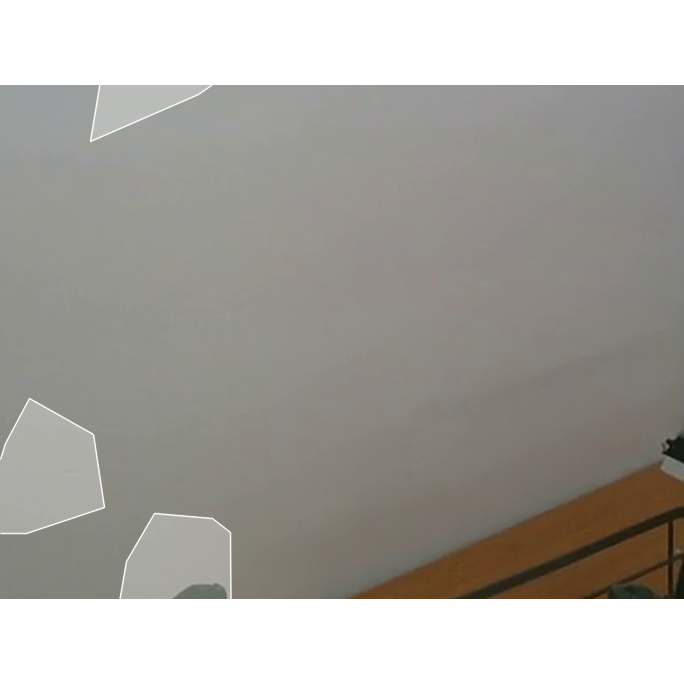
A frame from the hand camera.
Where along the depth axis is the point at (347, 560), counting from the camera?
626 mm
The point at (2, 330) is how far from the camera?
459 mm
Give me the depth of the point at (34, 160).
445 mm
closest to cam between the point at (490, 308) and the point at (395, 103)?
the point at (395, 103)
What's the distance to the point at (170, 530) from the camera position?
542 mm
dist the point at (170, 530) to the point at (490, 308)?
332 mm
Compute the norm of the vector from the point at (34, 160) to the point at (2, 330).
107 mm
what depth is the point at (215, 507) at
553 mm
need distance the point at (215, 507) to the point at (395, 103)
343 mm
